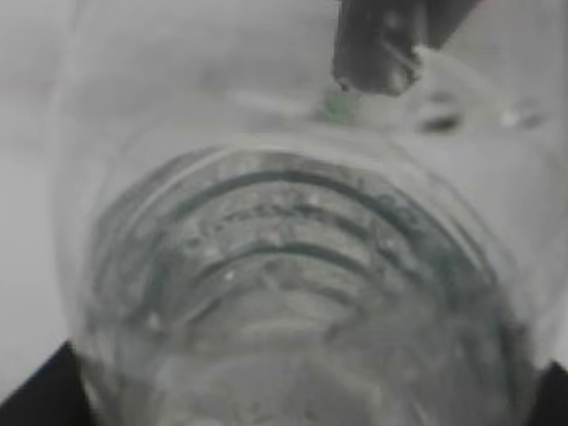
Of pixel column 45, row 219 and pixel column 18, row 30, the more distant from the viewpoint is pixel column 18, row 30.
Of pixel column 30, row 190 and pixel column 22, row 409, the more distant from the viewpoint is pixel column 30, row 190.
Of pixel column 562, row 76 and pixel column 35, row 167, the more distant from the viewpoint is pixel column 562, row 76.
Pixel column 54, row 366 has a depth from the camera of 9.9 centimeters.
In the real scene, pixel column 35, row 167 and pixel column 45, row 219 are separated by 2.4 centimeters, point to point.
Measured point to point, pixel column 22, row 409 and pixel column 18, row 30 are 23.7 centimeters apart.
